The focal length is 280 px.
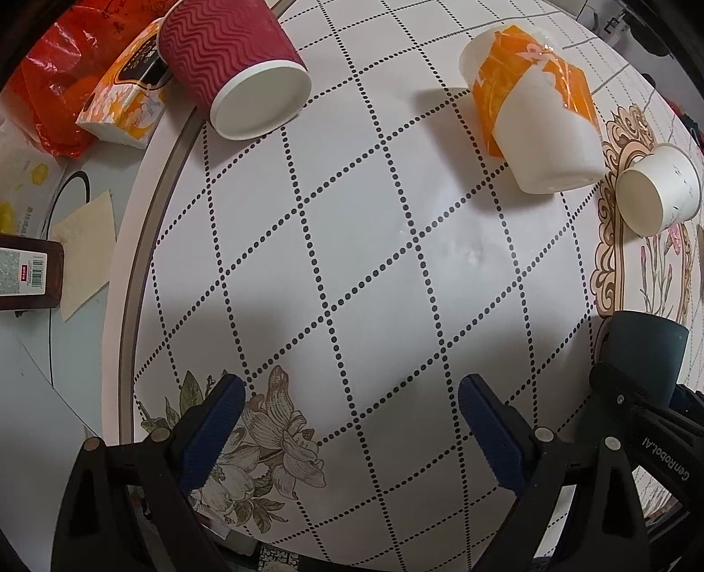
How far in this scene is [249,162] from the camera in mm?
263

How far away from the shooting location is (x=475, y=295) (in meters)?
0.246

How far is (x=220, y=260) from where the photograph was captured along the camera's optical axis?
0.857 ft

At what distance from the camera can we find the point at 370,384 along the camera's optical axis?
24.9 centimetres

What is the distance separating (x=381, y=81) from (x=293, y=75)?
0.382 feet

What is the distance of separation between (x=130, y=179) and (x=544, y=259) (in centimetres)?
50.8

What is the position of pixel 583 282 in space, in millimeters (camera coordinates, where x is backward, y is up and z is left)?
(-239, 7, -266)

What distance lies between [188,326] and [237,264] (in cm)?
9.0

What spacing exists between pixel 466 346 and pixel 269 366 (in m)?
0.190

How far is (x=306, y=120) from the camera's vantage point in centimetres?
26.1

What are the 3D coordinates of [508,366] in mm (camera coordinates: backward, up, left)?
(-242, -80, -159)

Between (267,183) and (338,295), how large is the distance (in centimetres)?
13.4

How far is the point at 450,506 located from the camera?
239 mm

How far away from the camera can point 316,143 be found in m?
0.259

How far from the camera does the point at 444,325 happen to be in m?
0.247

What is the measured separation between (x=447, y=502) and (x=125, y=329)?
1.466 ft

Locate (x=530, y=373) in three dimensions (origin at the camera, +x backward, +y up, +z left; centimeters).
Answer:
(-24.0, -9.0, -18.9)

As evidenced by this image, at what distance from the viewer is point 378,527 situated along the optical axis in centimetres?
24.3
